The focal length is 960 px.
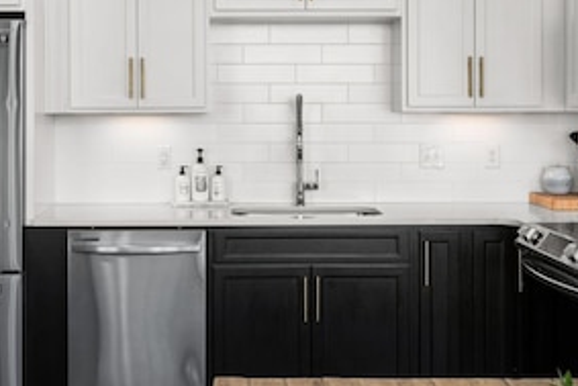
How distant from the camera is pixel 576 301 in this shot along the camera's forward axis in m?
3.55

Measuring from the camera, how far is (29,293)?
13.3ft

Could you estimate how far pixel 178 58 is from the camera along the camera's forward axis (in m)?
4.31

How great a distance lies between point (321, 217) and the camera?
418cm

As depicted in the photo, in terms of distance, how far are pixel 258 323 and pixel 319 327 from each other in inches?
10.3

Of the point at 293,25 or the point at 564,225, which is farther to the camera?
the point at 293,25

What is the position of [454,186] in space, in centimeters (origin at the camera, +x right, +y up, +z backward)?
(81, 3, -478)

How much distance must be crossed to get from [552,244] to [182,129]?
1857 mm

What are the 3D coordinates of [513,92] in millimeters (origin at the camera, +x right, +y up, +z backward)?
(1025, 461, -4440)

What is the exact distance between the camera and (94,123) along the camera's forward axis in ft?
15.2

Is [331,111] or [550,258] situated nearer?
[550,258]

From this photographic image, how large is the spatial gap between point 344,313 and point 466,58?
1292 millimetres

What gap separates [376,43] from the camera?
467cm

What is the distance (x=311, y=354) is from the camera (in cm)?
416

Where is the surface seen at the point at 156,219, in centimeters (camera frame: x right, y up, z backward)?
(-57, -11, -411)

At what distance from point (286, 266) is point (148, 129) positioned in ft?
3.48

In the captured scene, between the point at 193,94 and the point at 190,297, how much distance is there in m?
0.91

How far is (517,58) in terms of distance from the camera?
4.43 metres

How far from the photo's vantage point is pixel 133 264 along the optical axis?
160 inches

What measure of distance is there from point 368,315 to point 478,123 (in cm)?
120
